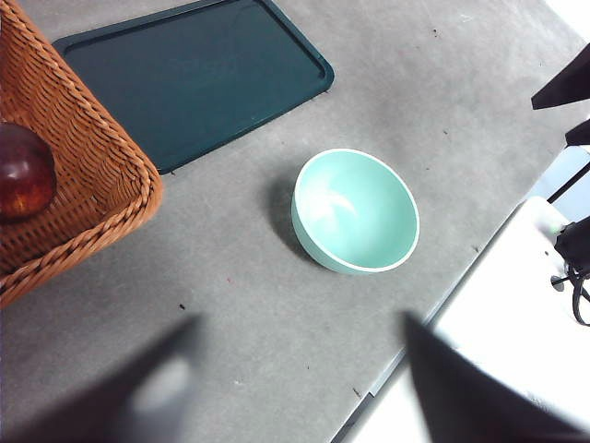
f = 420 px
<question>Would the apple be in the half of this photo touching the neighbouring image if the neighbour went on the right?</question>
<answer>No</answer>
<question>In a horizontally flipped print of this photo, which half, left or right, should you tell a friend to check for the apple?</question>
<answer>Right</answer>
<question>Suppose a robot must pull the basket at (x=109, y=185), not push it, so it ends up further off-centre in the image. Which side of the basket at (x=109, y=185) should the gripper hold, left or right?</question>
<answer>Left</answer>
